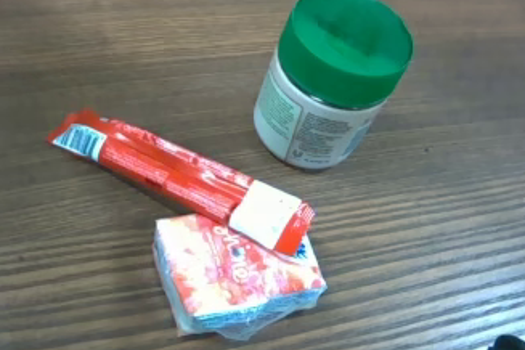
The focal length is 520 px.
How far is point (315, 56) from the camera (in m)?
0.250
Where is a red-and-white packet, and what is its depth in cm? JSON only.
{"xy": [241, 203], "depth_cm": 25.2}
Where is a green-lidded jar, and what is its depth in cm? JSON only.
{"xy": [345, 50], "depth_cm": 25.5}
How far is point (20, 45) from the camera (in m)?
0.330
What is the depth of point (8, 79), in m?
0.314
